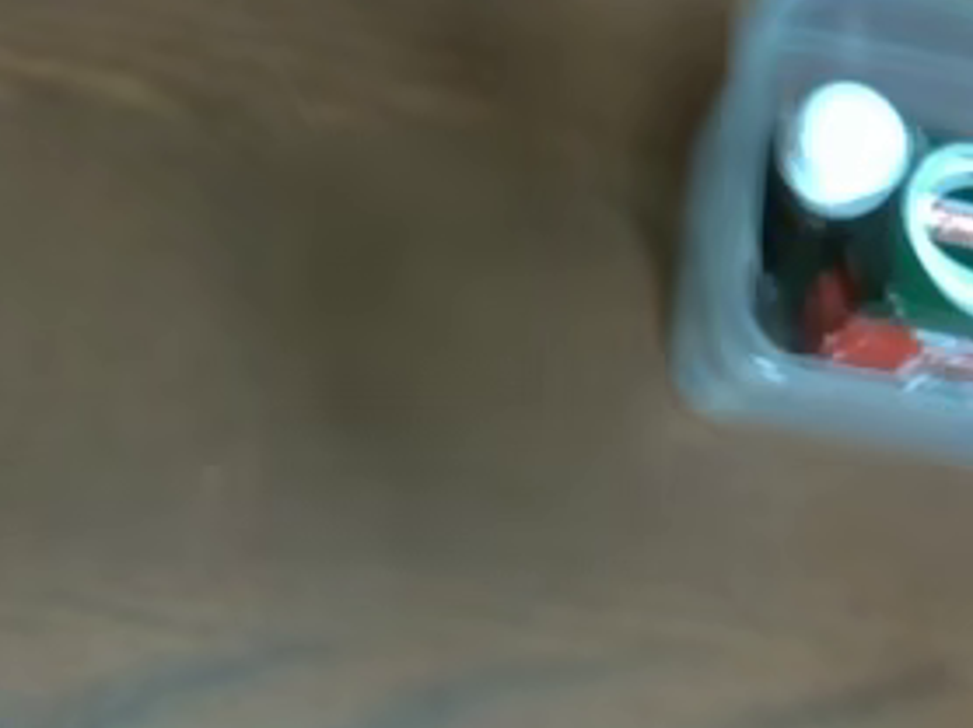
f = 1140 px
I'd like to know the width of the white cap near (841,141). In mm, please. 35 mm.
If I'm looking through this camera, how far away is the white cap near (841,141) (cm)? 31.2 cm.
